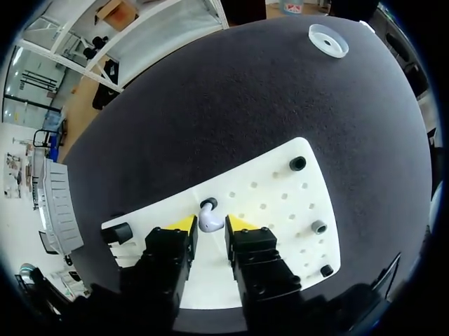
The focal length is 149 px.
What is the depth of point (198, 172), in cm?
14.1
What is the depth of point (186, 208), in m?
0.136
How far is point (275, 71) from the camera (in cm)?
12.7
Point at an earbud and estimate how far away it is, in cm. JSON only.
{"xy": [209, 216], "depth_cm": 10.2}
